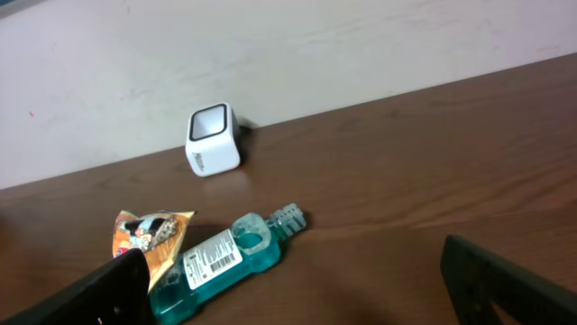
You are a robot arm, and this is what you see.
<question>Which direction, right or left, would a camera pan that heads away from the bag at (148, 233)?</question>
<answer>right</answer>
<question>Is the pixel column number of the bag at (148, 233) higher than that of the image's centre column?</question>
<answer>no</answer>
